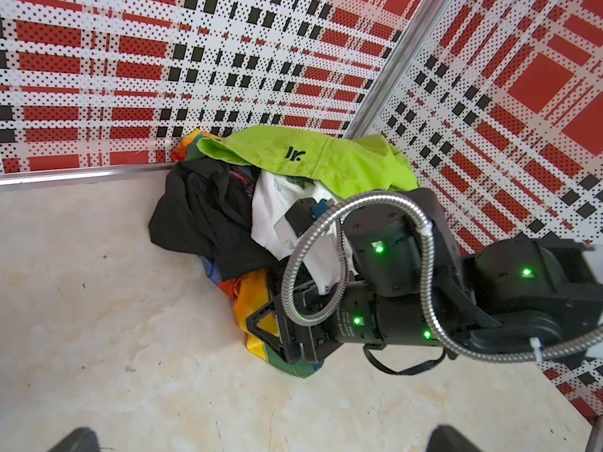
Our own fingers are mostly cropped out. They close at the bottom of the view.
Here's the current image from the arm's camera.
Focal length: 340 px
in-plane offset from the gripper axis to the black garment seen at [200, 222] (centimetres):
7.7 left and 8.1 down
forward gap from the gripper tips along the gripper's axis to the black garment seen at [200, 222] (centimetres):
35.7
